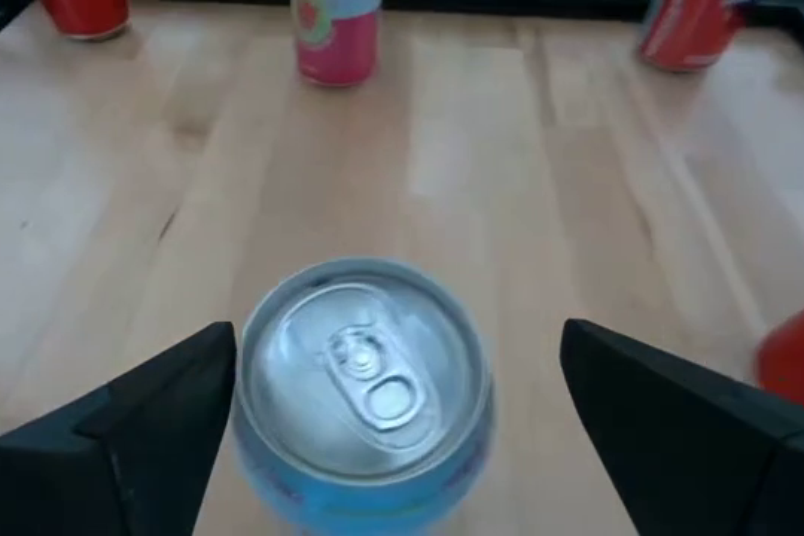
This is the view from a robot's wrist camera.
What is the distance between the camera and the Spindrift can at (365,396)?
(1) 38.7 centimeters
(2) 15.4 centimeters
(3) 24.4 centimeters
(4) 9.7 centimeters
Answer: 4
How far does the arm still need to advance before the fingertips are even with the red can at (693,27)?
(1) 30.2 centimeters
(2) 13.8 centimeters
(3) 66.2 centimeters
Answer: 1
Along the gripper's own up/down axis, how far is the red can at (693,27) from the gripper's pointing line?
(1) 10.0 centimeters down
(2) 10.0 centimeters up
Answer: 2
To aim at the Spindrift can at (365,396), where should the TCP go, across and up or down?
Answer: 0.7 centimeters to the left, then 0.3 centimeters down
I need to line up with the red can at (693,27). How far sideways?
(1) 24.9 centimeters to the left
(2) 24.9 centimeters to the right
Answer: 2
